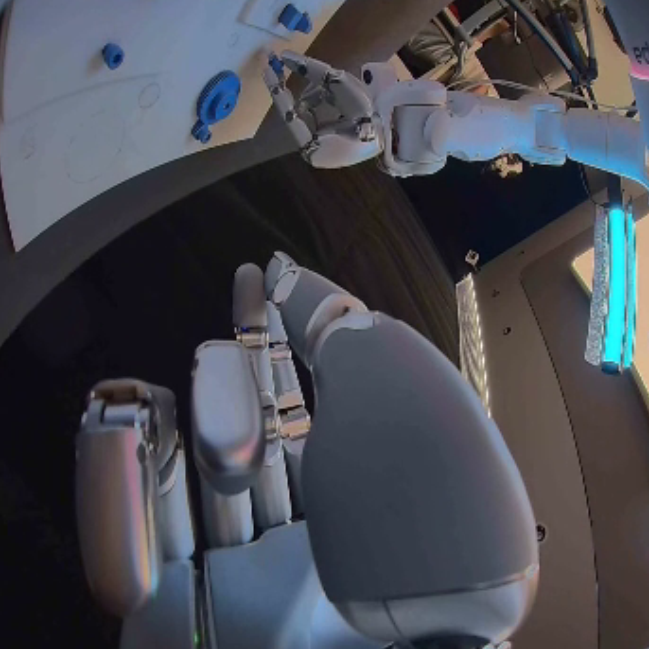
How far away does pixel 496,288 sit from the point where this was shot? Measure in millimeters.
Around 2090 millimeters.

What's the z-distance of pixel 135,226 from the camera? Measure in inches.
Around 12 inches.

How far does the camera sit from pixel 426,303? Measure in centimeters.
Around 174 centimeters.

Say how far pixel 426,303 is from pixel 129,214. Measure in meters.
Around 1.77 meters.

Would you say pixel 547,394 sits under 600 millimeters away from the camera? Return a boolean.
False

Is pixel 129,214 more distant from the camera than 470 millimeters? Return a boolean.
False

